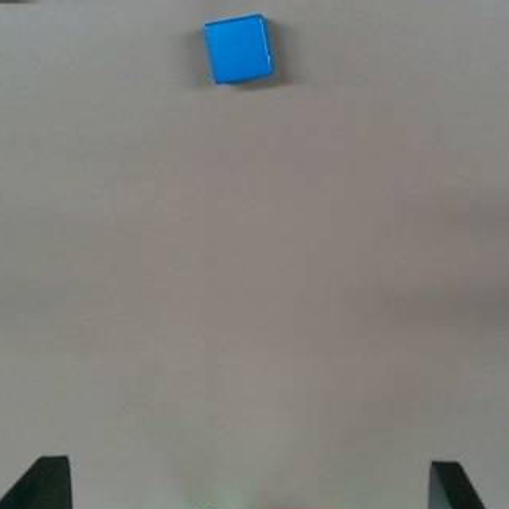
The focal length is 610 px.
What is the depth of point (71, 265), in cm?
62.0
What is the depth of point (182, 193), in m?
0.596
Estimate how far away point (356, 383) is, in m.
0.666
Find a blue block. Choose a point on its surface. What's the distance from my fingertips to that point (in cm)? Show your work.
Where the fingertips would meet: at (256, 475), depth ≈ 16.4 cm
Blue block: at (238, 41), depth ≈ 50.7 cm
Ahead = object depth - fingertip depth = 50.7 - 16.4 = 34.3 cm
Right of the fingertips ≈ -3.8 cm
Down from the fingertips ≈ -23.6 cm
Distance = sqrt(ahead^2 + right^2 + down^2) = sqrt(34.3^2 + (-3.8)^2 + (-23.6)^2) = 41.8 cm
